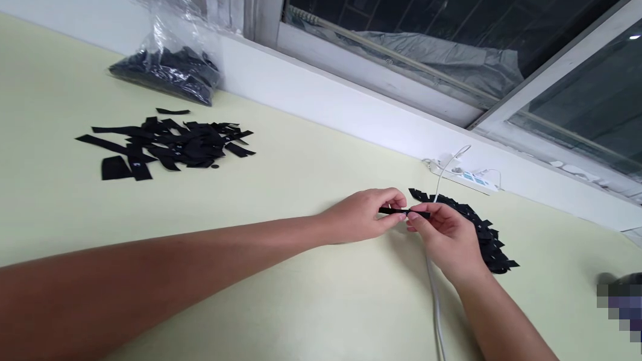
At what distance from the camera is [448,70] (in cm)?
59.9

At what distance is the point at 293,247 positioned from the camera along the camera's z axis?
7.84 inches

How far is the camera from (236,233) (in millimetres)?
191

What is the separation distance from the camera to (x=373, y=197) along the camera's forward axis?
0.785 ft

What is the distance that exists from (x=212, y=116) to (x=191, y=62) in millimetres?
150

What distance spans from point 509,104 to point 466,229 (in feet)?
1.727

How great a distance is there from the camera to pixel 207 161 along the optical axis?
0.327m

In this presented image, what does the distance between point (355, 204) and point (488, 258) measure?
30.8 centimetres

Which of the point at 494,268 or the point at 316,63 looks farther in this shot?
the point at 316,63

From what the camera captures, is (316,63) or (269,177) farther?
(316,63)

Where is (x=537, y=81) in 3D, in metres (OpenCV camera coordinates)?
(0.503, -0.306, 0.370)

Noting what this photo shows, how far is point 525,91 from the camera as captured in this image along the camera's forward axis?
39.5 centimetres

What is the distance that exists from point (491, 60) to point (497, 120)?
27.2 centimetres

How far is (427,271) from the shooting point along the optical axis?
263 mm

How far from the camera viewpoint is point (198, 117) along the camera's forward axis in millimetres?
418

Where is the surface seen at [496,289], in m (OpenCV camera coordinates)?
(0.187, 0.156, 0.176)

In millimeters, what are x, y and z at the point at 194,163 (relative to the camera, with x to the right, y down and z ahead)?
(-180, -33, 319)

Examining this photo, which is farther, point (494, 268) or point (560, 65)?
point (560, 65)

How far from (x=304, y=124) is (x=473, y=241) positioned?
48.5cm

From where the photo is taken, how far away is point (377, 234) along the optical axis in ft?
0.772

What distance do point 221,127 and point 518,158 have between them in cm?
85.7
